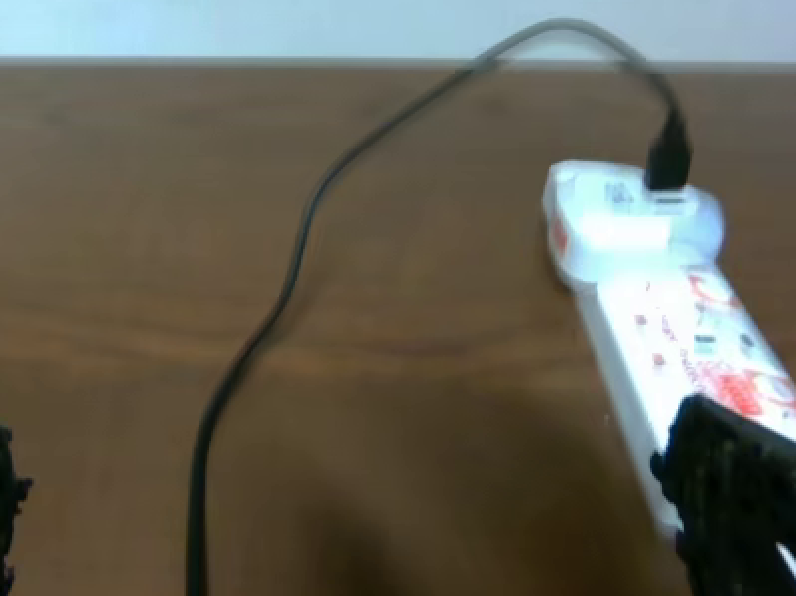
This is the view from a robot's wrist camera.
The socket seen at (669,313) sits 0.236 m from the gripper's fingertips.
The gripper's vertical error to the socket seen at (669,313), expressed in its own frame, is 0.073 m down.
